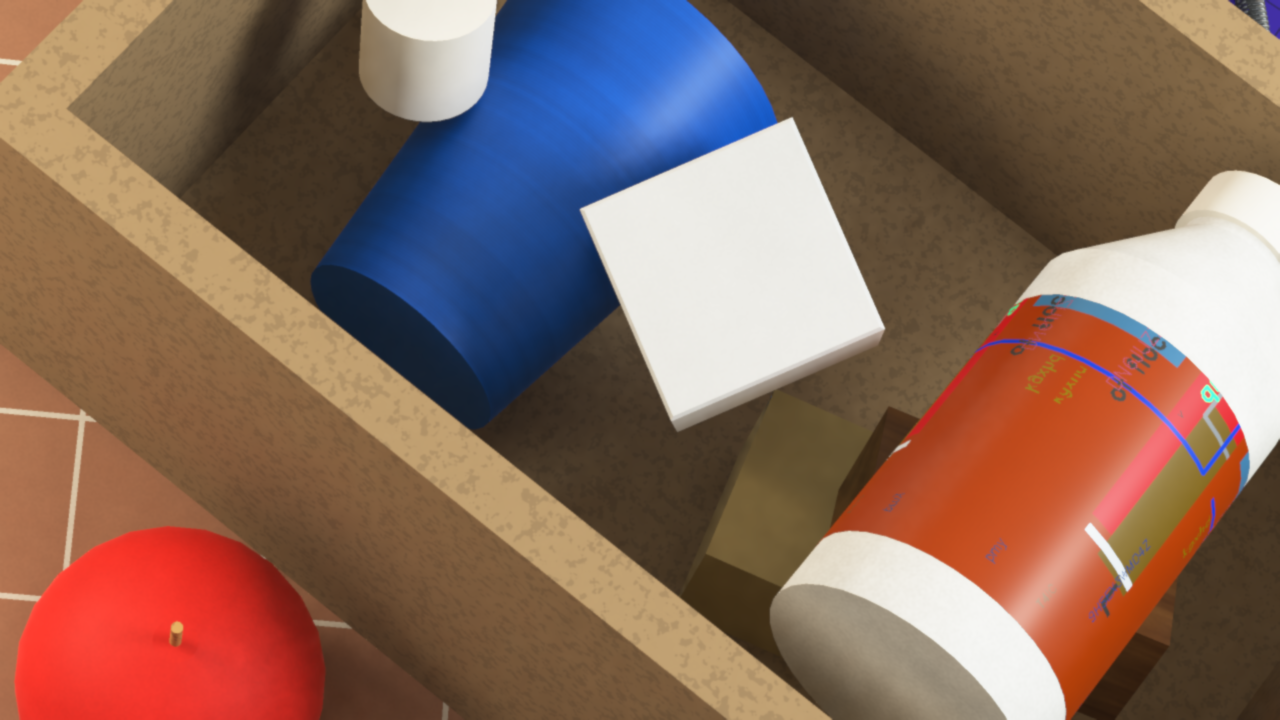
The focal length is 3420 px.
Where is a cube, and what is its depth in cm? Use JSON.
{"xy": [734, 274], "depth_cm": 71.3}
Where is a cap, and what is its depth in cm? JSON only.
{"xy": [426, 55], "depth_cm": 74.5}
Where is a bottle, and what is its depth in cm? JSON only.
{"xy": [1053, 480], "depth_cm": 68.5}
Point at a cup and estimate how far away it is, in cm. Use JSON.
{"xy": [510, 189], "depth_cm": 75.7}
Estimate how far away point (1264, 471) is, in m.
0.836
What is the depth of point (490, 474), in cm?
68.0
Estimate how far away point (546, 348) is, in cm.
76.7
